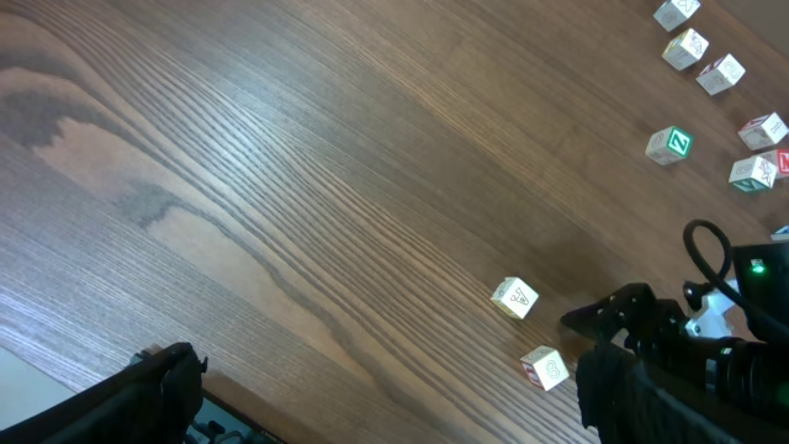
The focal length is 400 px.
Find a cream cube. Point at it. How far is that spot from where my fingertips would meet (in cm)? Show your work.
Where the fingertips would meet: pixel (391, 364), depth ~ 9.5 cm
Cream cube: pixel (544, 364), depth ~ 39.2 cm
Forward = object depth - fingertip depth = 39.2 - 9.5 = 29.7 cm
Right of the fingertips ~ 14.8 cm
Down from the fingertips ~ 10.6 cm
Straight-line distance = sqrt(forward**2 + right**2 + down**2) = sqrt(29.7**2 + 14.8**2 + 10.6**2) = 34.8 cm
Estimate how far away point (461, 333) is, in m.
0.409
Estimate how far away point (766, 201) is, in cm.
50.5
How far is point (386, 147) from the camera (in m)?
0.422
